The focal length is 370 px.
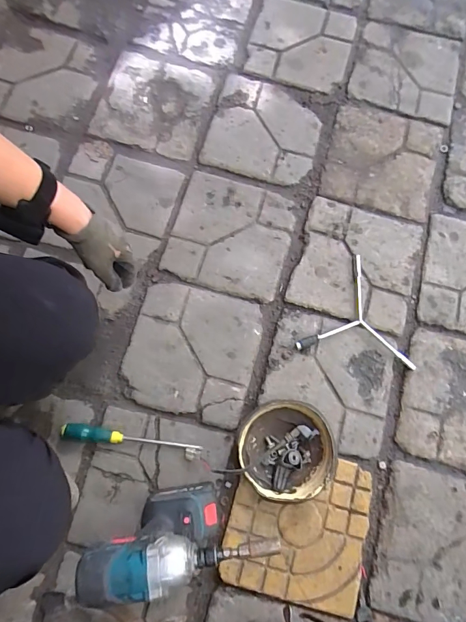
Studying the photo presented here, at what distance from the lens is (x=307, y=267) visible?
723mm

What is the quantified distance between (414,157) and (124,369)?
75.2cm

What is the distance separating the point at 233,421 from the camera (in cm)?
66.9

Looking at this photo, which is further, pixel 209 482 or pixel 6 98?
pixel 6 98

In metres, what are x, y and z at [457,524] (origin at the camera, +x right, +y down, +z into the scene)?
(0.391, 0.372, 0.608)

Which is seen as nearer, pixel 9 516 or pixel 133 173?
pixel 9 516

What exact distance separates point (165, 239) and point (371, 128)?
512 millimetres

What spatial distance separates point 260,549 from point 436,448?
41.3 centimetres

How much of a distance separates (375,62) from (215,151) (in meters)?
0.433

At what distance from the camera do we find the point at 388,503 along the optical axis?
2.063 ft

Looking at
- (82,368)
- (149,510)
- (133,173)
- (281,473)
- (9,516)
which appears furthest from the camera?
(133,173)

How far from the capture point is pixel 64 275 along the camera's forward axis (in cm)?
42.6

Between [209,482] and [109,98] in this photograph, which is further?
[109,98]

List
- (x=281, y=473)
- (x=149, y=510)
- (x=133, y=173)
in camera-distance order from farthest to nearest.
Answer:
1. (x=133, y=173)
2. (x=281, y=473)
3. (x=149, y=510)

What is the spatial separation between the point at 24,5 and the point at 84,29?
4.73 inches

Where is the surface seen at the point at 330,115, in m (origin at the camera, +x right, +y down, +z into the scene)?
(0.216, -0.430, 0.813)

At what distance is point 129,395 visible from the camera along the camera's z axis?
681mm

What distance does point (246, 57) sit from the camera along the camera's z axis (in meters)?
0.833

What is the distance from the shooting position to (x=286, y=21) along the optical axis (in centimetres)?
85.3

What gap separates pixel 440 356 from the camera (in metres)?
0.680

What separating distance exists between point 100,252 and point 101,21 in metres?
0.597

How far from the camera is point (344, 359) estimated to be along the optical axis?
0.694 meters

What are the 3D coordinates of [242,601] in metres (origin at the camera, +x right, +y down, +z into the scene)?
(0.017, 0.479, 0.589)
